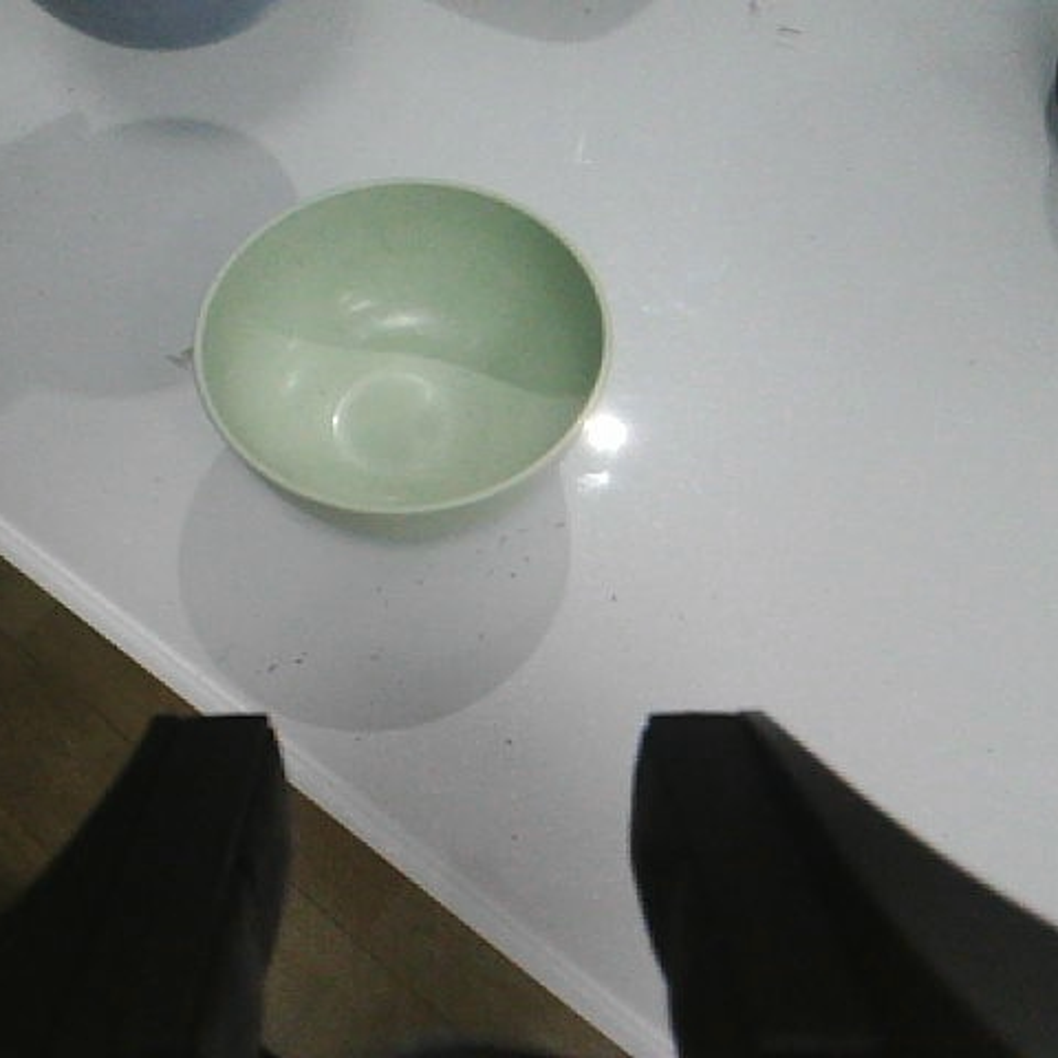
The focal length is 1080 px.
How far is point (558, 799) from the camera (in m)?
0.334
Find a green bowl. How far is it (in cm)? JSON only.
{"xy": [404, 340], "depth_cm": 40.2}
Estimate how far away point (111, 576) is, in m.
0.374
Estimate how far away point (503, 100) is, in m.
0.485
